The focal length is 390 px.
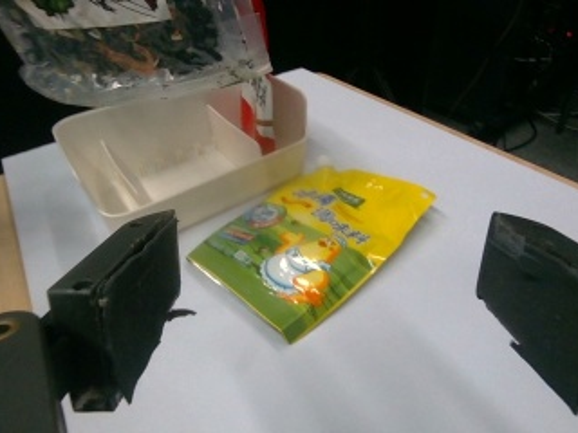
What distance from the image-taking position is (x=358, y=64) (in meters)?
1.625

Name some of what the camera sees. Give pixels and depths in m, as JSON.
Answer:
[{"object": "packet", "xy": [315, 248], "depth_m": 0.332}]

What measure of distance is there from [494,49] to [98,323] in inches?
63.42

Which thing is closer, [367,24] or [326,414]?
[326,414]

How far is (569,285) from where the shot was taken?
0.215ft

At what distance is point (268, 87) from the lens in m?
0.378

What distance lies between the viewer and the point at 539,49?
1.616m

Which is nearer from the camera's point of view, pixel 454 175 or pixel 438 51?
pixel 454 175

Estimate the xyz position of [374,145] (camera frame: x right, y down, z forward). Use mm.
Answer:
(109, -91, 498)

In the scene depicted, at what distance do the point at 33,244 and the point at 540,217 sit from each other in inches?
19.72

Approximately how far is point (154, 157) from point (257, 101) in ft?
0.530

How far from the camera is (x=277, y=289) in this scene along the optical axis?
0.999 feet

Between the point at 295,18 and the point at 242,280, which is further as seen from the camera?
the point at 295,18

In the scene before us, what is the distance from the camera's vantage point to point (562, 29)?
5.493ft

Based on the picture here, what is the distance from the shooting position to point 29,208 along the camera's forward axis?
441 millimetres

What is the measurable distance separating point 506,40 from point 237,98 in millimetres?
1258

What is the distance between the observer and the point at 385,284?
1.068 feet

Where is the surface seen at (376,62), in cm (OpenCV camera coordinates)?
(36.1, -63.8, 161.7)
